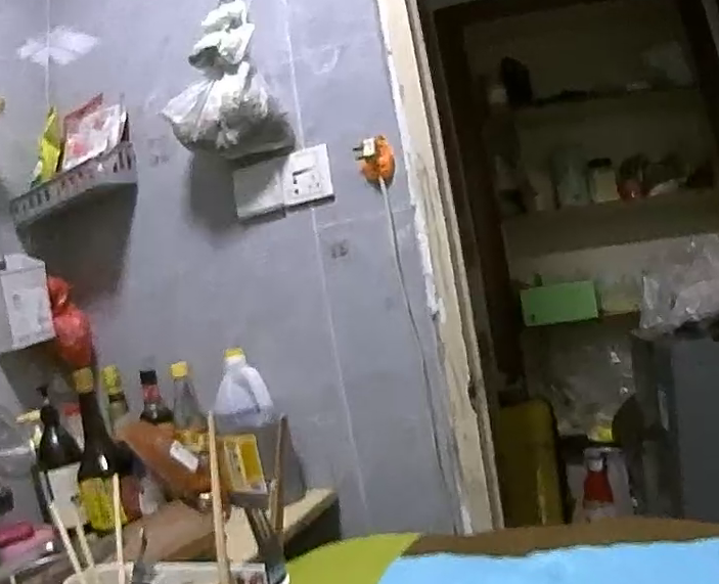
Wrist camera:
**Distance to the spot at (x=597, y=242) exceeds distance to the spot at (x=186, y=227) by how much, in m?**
Approx. 1.00 metres

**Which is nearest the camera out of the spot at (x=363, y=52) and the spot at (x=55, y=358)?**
The spot at (x=363, y=52)

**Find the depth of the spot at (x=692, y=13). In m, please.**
Approx. 1.82 metres

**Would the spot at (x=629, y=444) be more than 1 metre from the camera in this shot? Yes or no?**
Yes

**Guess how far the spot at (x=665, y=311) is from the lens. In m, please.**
Approx. 1.28 metres

